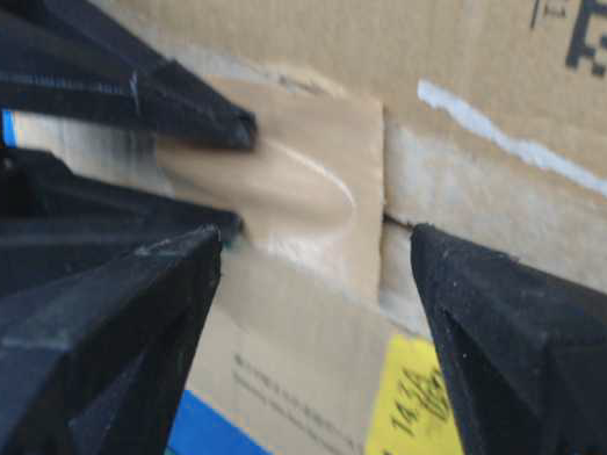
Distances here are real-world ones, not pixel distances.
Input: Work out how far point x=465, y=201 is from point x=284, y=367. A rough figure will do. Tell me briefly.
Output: Just about 7 cm.
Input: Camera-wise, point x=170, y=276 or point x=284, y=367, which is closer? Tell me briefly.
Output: Point x=170, y=276 is closer to the camera.
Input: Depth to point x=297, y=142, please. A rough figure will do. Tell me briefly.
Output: Close to 15 cm.
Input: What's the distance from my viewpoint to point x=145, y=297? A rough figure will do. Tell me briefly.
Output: It's about 10 cm away.
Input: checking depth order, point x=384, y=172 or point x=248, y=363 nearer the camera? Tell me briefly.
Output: Point x=384, y=172 is in front.
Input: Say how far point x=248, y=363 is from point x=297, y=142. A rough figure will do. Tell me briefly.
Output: I'd say 7 cm.
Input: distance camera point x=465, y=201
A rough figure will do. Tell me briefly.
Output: It's about 12 cm away.
